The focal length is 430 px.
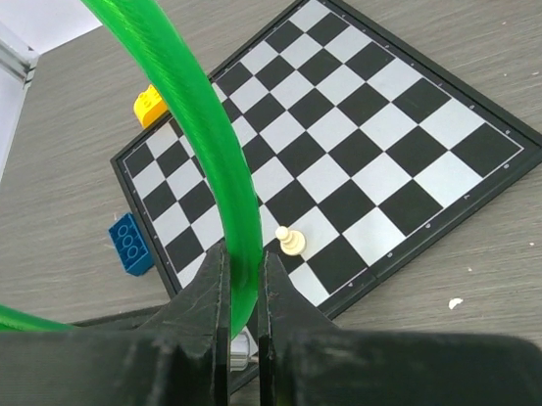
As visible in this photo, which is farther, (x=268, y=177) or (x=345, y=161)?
(x=268, y=177)

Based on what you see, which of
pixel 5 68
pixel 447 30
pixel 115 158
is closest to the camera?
pixel 447 30

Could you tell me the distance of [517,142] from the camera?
1.047 feet

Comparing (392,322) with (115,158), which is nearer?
(392,322)

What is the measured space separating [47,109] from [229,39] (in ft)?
1.07

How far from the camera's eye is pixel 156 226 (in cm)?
42.9

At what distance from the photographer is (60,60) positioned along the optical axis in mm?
705

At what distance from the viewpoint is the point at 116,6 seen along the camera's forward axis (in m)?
0.09

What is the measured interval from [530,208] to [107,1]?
0.32m

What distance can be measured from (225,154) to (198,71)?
22mm

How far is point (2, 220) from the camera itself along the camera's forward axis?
1.904ft

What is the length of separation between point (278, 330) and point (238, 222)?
0.05 meters

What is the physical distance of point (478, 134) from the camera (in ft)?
1.10

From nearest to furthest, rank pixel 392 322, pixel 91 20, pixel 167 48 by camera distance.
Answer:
pixel 167 48
pixel 392 322
pixel 91 20

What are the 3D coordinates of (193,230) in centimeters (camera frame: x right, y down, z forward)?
(-7.5, 2.7, 40.7)

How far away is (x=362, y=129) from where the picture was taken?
0.38m

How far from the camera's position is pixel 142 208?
0.45 meters

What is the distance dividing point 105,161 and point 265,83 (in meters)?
0.24

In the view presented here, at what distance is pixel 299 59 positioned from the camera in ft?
1.47

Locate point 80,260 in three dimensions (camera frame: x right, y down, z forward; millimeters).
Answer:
(-221, 67, 482)

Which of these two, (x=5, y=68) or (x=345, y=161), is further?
(x=5, y=68)

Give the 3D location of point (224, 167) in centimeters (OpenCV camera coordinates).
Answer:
(-1.2, -0.9, 11.3)

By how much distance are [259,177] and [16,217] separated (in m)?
0.38
